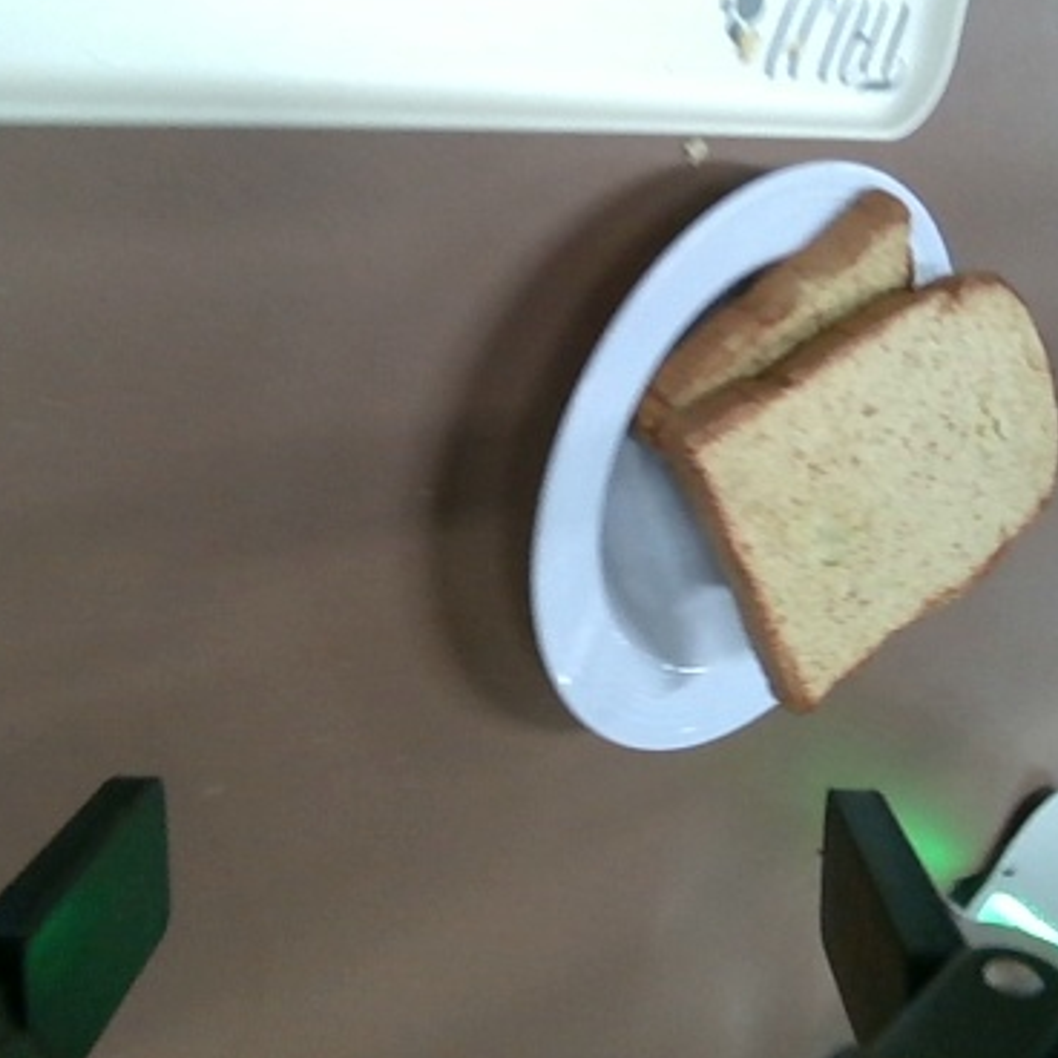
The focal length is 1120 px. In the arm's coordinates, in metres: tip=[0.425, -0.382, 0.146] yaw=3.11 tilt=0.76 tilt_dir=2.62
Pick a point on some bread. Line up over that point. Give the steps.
Bread: pixel (861, 478)
Going straight down, the gripper lands at: (119, 489)
Error right in the picture ≈ 0.212 m
Error up in the picture ≈ -0.043 m
Picture right, in the arm's axes = (cos(yaw), sin(yaw)) = (cos(3.11), sin(3.11)) = (-1.000, 0.032)
Picture up, in the arm's axes = (-sin(yaw), cos(yaw)) = (-0.032, -1.000)
Move = error right · picture right + error up · picture up = 0.212 · (-1.000, 0.032) + (-0.043) · (-0.032, -1.000) = (-0.211, 0.050) m
Goal = tip + move = (0.425, -0.382) + (-0.211, 0.050) = (0.214, -0.332) m
Distance to move = √((-0.211)² + 0.050²) = 0.217 m
Lined up before moving (within 0.02 m)? 0.217 ≥ 0.02, so no
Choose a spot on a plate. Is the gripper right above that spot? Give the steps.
Plate: pixel (651, 659)
Going straight down, the gripper lands at: (119, 489)
Error right in the picture ≈ 0.161 m
Error up in the picture ≈ -0.115 m
Picture right, in the arm's axes = (cos(yaw), sin(yaw)) = (cos(3.11), sin(3.11)) = (-1.000, 0.032)
Picture up, in the arm's axes = (-sin(yaw), cos(yaw)) = (-0.032, -1.000)
Move = error right · picture right + error up · picture up = 0.161 · (-1.000, 0.032) + (-0.115) · (-0.032, -1.000) = (-0.157, 0.120) m
Goal = tip + move = (0.425, -0.382) + (-0.157, 0.120) = (0.268, -0.262) m
Distance to move = √((-0.157)² + 0.120²) = 0.198 m
Lined up (within 0.02 m)? 0.198 ≥ 0.02, so no
